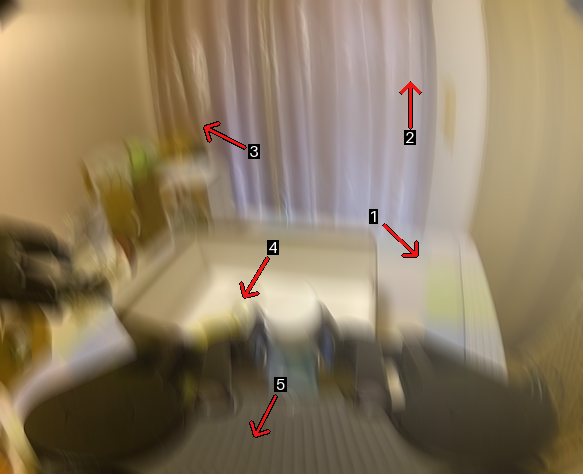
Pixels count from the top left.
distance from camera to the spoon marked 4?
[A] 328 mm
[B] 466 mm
B
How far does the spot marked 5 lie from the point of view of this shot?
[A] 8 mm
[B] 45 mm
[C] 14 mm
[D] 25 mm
B
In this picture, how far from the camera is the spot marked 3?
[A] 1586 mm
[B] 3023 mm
A
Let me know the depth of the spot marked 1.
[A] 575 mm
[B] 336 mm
A
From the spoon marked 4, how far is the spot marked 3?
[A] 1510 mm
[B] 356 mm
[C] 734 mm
A
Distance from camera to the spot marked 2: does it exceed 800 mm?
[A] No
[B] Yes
B
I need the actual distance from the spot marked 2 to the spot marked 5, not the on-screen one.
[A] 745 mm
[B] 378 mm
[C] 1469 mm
C
